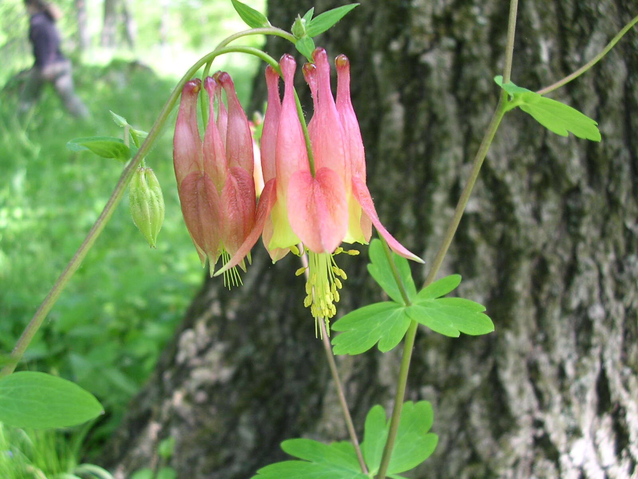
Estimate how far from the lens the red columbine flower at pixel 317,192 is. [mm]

The red columbine flower at pixel 317,192 sits about 112 mm away.

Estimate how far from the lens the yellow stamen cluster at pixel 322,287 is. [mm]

The yellow stamen cluster at pixel 322,287 sits about 127 mm away.

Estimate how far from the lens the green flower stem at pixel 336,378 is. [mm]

The green flower stem at pixel 336,378 sits about 148 mm away.

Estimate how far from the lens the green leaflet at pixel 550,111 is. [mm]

The green leaflet at pixel 550,111 sits about 125 mm away.

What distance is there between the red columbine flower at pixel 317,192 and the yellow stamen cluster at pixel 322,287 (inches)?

The distance is about 0.8 in.

